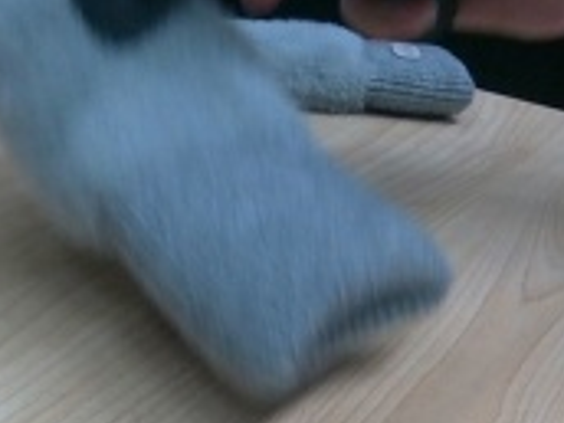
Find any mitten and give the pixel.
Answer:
(211, 175)
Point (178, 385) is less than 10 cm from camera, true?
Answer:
no
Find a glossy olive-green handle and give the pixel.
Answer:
This photo doesn't show any glossy olive-green handle.
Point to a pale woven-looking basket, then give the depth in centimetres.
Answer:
I'd need a view that shows the pale woven-looking basket, and this one doesn't.
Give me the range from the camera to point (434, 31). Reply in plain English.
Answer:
The depth at point (434, 31) is 27 cm.
